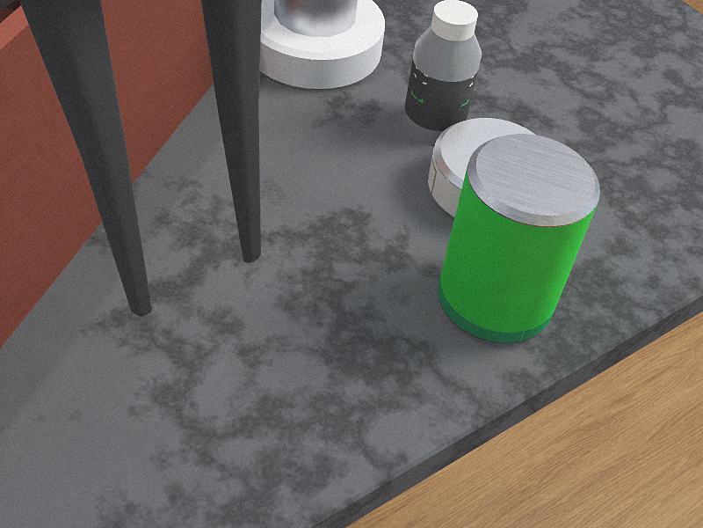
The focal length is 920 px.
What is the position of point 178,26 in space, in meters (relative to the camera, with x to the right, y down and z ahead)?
(-0.116, -0.159, 0.620)

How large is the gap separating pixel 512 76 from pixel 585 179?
0.879ft

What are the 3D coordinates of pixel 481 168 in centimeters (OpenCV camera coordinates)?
(7.1, -5.2, 50.5)

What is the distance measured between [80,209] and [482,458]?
102.8 centimetres

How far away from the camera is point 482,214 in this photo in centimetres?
49.8

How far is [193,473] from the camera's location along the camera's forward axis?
0.488 m

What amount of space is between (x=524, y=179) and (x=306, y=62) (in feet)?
0.828

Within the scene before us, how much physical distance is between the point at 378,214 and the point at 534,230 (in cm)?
16.4

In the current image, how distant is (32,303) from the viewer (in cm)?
55.0

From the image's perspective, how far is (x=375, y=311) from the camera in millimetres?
574

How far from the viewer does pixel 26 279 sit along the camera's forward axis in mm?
534

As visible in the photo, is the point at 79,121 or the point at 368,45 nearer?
the point at 79,121

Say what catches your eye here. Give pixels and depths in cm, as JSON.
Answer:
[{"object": "bottle", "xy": [442, 72], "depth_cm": 63.6}, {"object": "can", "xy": [516, 236], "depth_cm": 49.3}]

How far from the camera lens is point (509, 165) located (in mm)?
509

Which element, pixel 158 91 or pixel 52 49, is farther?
pixel 158 91

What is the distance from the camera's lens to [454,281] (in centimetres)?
54.9

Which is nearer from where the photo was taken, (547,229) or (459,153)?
(547,229)

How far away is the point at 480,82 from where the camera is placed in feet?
2.437
